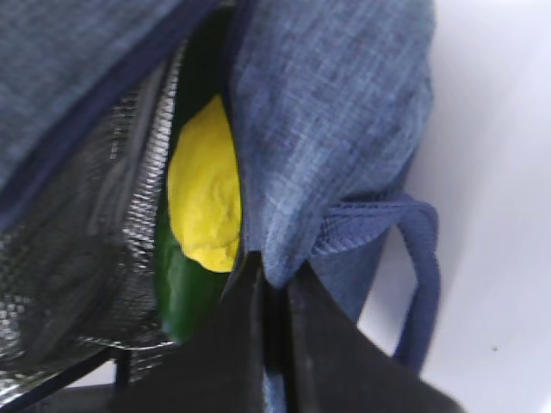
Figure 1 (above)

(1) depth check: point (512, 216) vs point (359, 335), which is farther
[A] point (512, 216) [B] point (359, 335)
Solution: A
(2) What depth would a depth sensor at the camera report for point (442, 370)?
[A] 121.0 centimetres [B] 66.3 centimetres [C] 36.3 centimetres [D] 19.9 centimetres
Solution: D
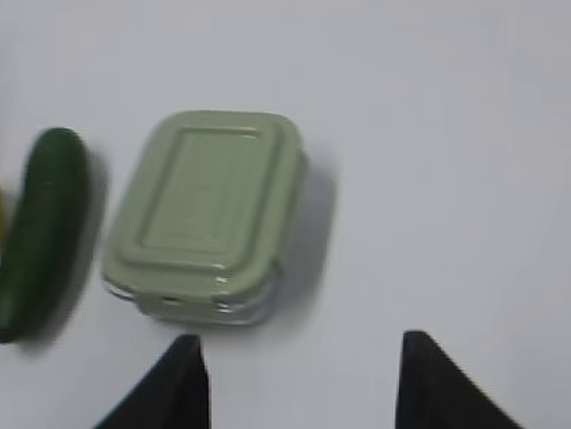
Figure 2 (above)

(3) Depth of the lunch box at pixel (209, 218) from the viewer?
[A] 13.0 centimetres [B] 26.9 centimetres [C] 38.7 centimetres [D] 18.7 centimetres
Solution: C
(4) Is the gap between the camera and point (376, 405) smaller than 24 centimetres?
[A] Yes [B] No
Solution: B
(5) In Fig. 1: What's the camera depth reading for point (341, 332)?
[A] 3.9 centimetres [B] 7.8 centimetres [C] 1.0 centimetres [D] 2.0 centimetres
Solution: B
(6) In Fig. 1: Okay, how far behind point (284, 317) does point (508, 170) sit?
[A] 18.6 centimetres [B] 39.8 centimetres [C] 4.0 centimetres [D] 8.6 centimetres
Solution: D
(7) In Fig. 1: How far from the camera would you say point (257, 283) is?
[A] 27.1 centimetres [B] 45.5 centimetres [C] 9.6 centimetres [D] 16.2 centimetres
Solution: C
